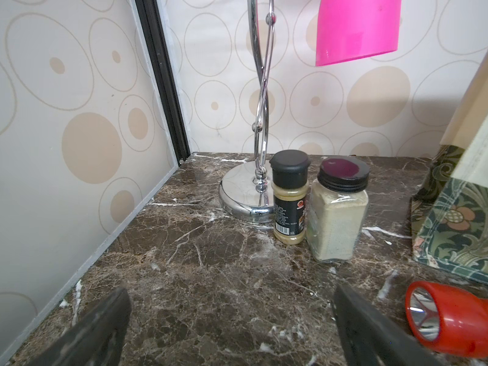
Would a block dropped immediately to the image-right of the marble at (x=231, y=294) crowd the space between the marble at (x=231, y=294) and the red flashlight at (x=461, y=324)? Yes
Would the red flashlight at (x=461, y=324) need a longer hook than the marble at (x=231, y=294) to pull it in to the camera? No
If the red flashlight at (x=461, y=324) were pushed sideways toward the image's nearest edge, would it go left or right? Right
